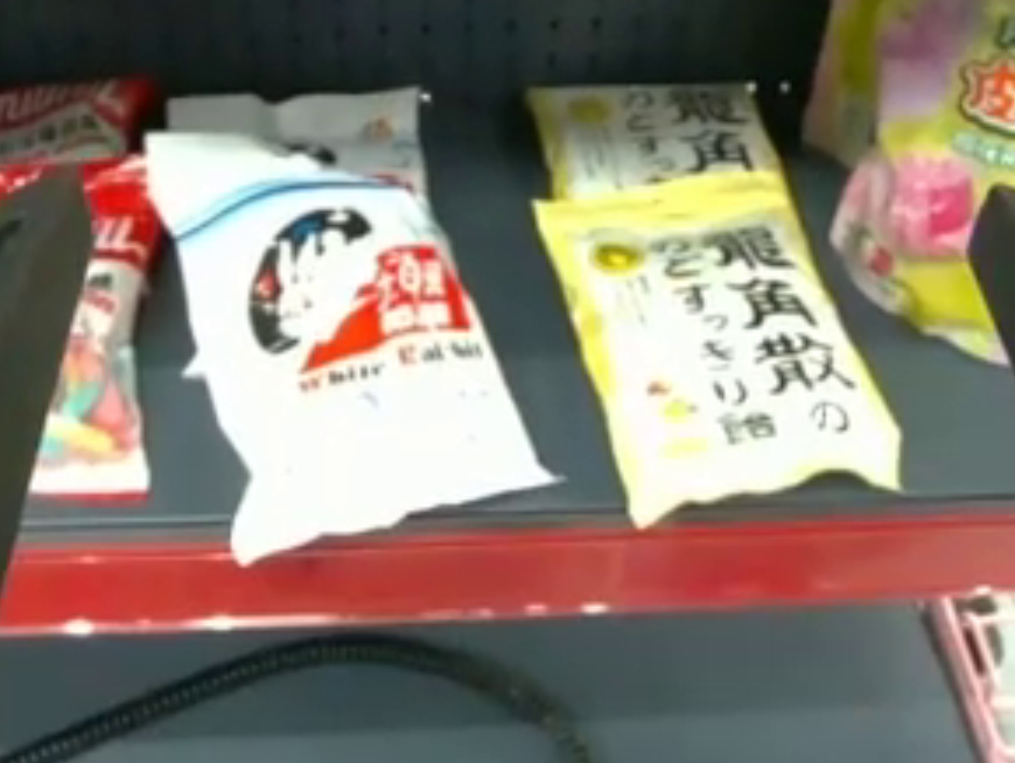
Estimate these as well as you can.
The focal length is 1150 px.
If the camera rolled a full turn around its lens axis, which side of the image would the yellow bag @ (715, 334) be on, right or left?
A) left B) right
=> B) right
With col = int(2 * x / width), which index would the yellow bag @ (715, 334) get, column 1 or column 0?
A) column 0 B) column 1
=> B) column 1
